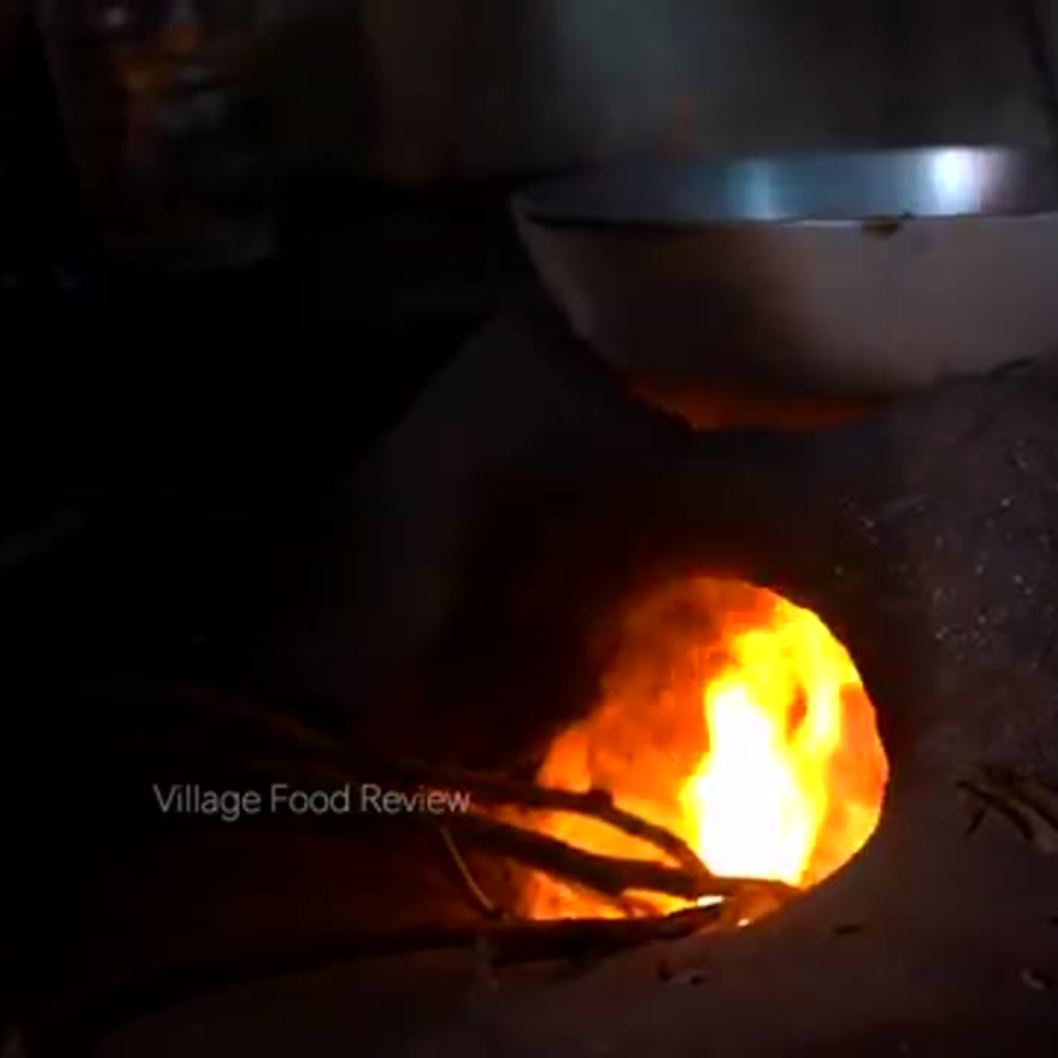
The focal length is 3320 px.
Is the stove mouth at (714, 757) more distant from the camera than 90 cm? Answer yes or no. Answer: Yes
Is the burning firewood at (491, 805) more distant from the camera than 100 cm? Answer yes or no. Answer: Yes
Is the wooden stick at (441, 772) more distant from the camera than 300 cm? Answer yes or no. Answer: No
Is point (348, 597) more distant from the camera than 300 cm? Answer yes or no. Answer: No
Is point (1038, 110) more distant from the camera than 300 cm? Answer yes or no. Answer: No
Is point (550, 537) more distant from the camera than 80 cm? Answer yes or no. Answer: Yes
